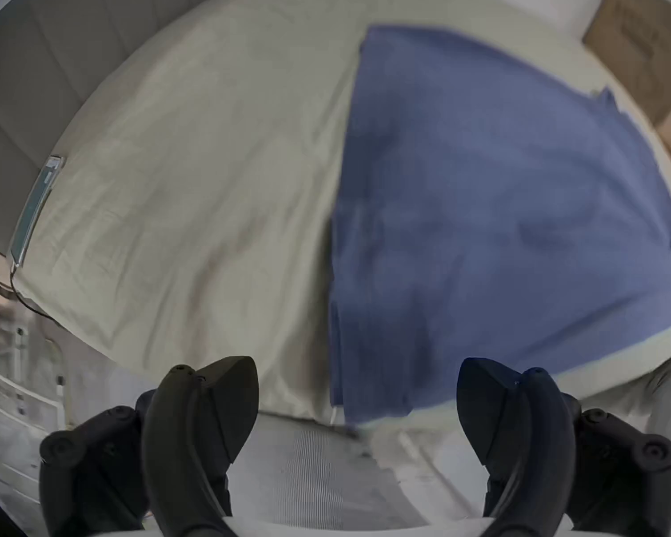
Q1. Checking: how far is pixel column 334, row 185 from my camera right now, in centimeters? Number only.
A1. 15.9

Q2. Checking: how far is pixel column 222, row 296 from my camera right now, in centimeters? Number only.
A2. 14.2

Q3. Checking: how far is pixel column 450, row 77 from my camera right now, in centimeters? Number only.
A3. 19.0

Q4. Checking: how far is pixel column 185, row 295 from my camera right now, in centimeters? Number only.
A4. 14.0

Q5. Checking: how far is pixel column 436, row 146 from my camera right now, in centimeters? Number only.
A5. 17.0

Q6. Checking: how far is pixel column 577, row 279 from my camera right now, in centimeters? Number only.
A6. 14.8

